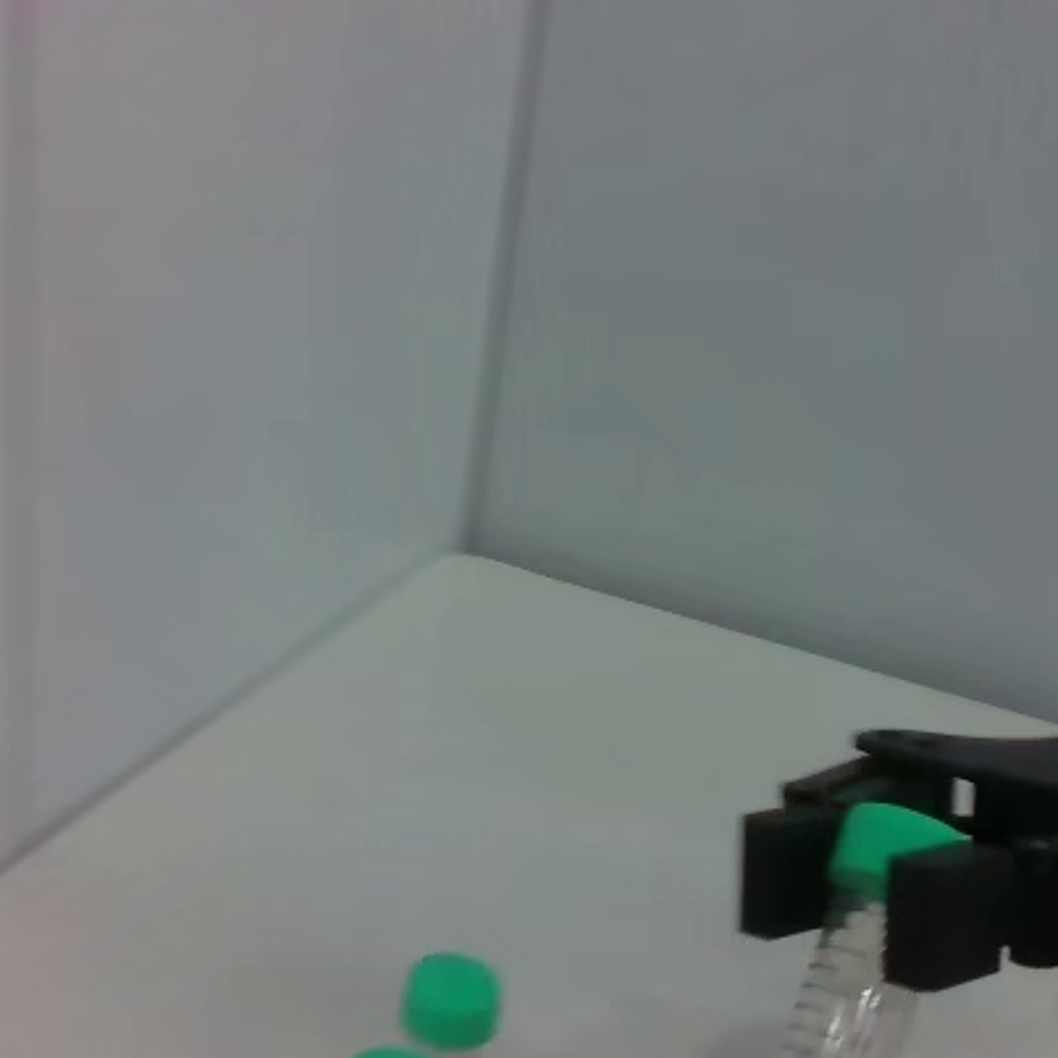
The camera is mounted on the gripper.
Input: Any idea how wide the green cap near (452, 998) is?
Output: Roughly 2.0 centimetres.
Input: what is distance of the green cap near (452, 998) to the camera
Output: Maybe 33.6 centimetres.
